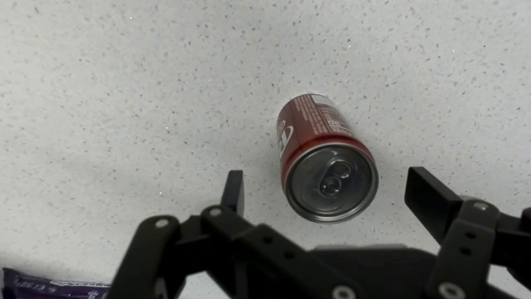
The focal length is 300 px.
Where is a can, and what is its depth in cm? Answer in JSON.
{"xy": [329, 172], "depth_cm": 17.2}
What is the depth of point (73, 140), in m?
0.273
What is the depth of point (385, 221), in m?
0.315
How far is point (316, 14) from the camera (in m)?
0.233
